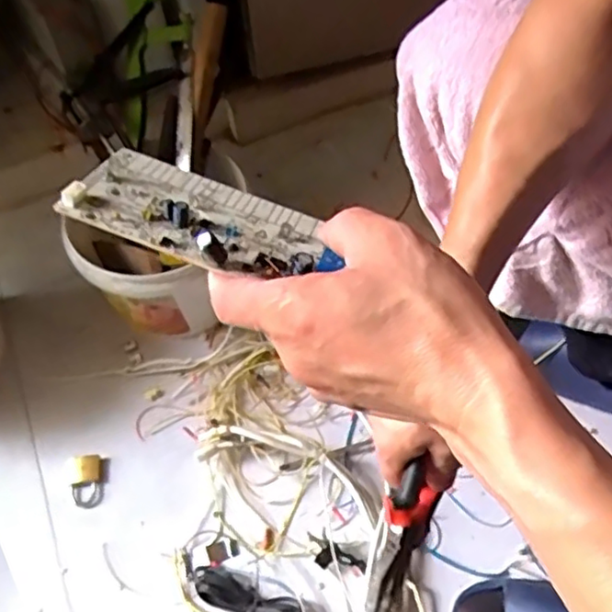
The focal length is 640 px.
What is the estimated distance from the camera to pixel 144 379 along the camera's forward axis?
0.811 metres

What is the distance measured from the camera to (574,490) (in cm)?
20.9

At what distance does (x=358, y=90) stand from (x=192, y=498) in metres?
0.689

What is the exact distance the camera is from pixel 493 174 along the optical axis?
39.9cm

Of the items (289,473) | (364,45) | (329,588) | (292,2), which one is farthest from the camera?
(364,45)

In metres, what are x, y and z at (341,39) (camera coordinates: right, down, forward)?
(0.056, -0.419, 1.006)

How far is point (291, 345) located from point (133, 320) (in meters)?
0.592

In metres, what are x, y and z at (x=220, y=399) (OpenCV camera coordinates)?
(-0.104, 0.112, 0.773)

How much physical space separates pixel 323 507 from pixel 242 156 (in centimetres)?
56.1

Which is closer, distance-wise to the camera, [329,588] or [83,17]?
[329,588]

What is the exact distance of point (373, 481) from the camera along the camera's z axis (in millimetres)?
737

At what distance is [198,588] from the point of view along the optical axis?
0.671 metres

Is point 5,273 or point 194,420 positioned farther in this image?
point 5,273

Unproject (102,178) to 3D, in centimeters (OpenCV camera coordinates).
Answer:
(-10.6, -6.6, 33.4)

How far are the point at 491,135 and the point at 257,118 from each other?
0.666 m

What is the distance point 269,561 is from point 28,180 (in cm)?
64.3

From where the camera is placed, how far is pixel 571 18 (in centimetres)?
37.6

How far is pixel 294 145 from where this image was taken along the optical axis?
104.9cm

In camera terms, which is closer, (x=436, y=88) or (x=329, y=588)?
(x=436, y=88)

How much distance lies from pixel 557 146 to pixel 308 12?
680 mm

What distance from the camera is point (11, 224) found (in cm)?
97.2

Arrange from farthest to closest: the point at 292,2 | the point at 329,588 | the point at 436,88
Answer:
1. the point at 292,2
2. the point at 329,588
3. the point at 436,88

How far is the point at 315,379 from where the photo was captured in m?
0.277
